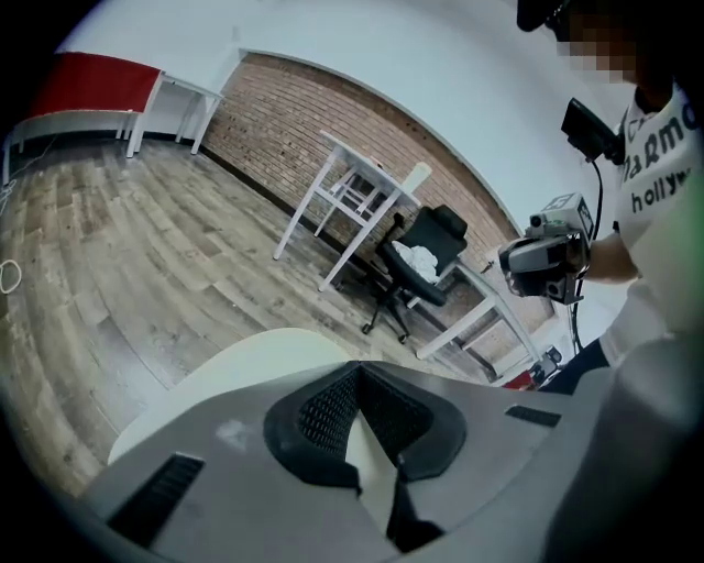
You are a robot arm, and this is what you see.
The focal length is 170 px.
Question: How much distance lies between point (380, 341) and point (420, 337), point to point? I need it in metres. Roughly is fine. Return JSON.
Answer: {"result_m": 0.6}

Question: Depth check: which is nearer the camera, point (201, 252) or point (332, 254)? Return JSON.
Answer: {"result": "point (201, 252)"}

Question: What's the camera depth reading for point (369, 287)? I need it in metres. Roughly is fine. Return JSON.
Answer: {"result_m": 1.5}

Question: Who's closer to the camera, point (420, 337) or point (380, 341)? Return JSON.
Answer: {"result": "point (380, 341)"}

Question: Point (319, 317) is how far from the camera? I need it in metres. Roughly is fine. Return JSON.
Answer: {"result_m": 0.9}

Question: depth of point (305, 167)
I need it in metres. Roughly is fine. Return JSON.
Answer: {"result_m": 1.4}

